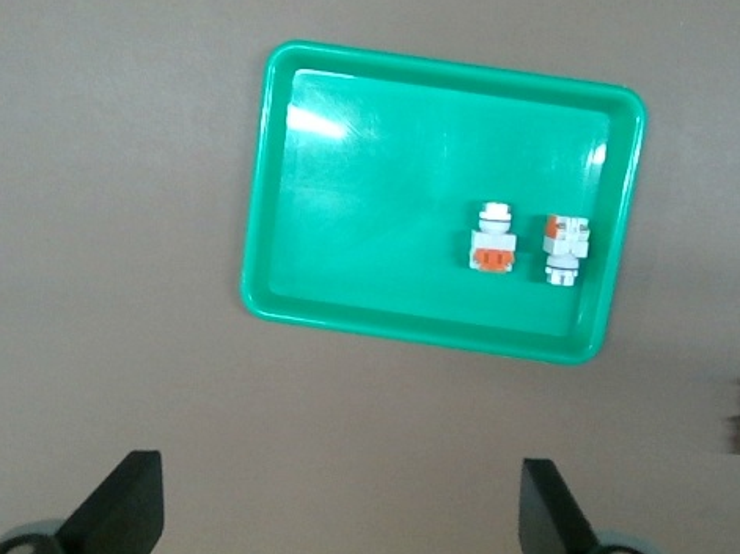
Question: Which lies at a shorter distance from the camera: the surface at column 190, row 473 or the surface at column 483, row 69?
Answer: The surface at column 483, row 69

Question: distance from camera to the surface at column 717, row 240?
Answer: 22.1 inches

Question: Please report the distance between the lens and the surface at column 583, row 529.
Answer: 4.6 inches

Question: Report the depth value at the surface at column 465, row 14.
Answer: 21.1 inches

Question: Taking depth into account, what's the distance between the surface at column 483, row 69 and the surface at column 190, row 473?
Answer: 19.0 inches

Question: Work out how far the surface at column 35, row 338 is from the camera's viewpoint.
Answer: 24.0 inches

